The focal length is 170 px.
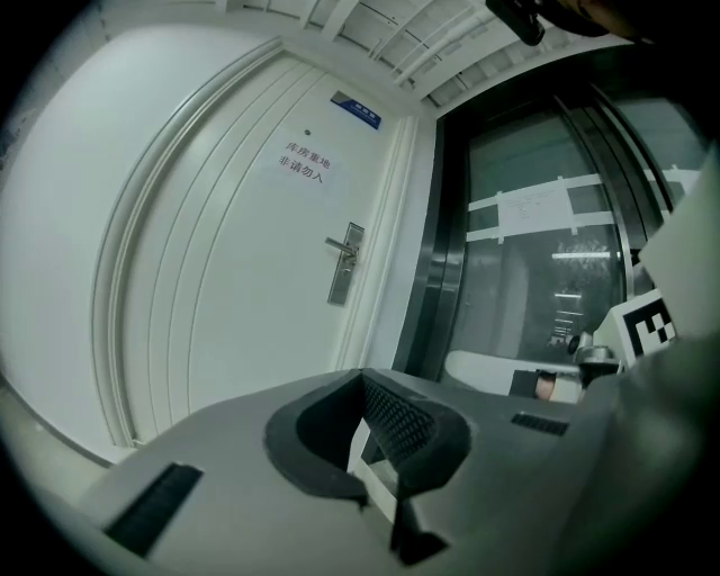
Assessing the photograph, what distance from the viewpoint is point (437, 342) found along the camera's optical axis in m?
0.750

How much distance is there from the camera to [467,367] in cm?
10.6

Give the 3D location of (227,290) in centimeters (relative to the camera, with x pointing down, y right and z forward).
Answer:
(1.5, -43.9, 47.4)

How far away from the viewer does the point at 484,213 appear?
2.313 ft

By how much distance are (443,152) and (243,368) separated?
1.517 meters

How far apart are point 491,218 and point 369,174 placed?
62.2cm

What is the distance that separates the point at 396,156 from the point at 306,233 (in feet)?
2.088

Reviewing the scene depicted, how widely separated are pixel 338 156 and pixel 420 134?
68.1cm

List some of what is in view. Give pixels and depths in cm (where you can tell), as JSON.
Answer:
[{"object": "dark-framed glass partition", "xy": [540, 226]}, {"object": "paper notice", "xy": [305, 165], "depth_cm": 57.4}, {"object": "blue sign", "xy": [357, 109]}]

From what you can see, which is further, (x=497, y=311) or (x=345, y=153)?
(x=345, y=153)

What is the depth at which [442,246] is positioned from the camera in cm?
80.9

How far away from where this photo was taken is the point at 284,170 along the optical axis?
537 millimetres

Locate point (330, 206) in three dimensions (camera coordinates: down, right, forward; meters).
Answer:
(-0.319, -0.125, 0.634)

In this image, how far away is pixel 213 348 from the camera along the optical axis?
44.4cm

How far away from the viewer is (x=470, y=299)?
2.260ft

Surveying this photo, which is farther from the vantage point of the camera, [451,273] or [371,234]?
[451,273]

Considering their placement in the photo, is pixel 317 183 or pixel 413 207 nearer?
pixel 317 183

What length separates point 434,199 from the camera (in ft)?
2.750
